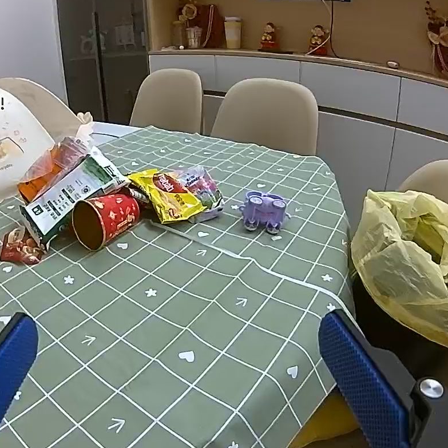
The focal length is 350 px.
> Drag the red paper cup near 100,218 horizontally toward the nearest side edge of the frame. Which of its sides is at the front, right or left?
left
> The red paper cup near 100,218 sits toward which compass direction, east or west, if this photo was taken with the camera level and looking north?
west
